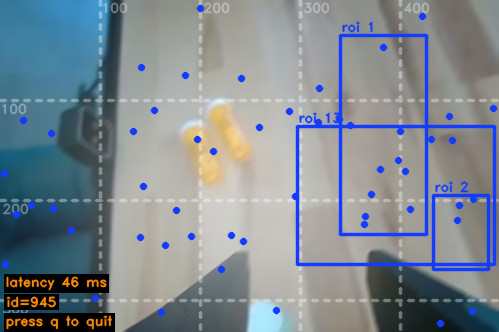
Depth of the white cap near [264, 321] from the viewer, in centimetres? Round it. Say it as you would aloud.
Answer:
Thirty centimetres
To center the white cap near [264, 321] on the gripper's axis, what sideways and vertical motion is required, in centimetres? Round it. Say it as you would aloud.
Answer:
Left two centimetres, down fourteen centimetres
